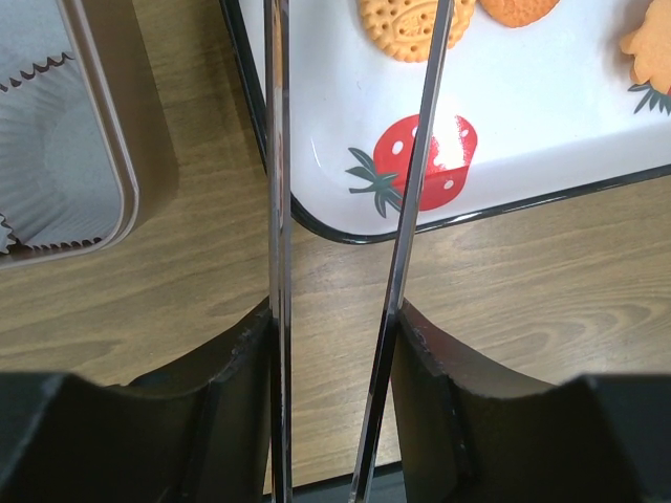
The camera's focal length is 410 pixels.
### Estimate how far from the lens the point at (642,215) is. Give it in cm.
22.6 centimeters

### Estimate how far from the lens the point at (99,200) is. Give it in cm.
18.5 centimeters

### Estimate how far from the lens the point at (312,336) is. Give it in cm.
22.8 centimeters

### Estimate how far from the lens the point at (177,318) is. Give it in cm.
21.5 centimeters

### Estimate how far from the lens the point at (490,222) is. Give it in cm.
21.7 centimeters

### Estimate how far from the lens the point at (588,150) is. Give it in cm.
20.4 centimeters

